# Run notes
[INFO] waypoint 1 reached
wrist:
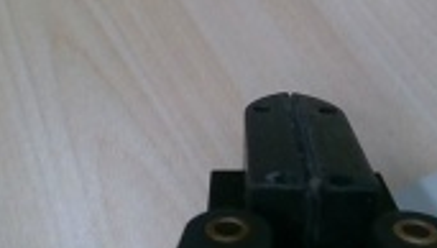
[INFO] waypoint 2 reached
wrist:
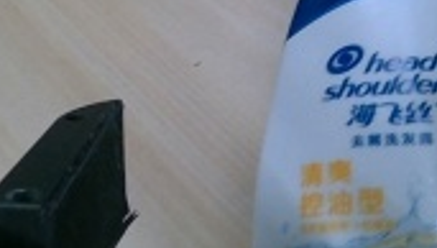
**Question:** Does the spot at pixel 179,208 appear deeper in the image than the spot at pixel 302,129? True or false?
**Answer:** true

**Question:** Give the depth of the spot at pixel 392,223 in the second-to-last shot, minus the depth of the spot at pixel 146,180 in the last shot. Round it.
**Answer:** -4 inches

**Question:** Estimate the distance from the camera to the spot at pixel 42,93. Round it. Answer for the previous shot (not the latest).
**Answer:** 6 inches

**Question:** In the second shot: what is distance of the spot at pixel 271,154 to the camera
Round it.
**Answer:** 6 inches

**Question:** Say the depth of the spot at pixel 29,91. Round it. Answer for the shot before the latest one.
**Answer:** 6 inches

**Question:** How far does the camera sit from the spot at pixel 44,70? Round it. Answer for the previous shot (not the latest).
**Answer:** 6 inches

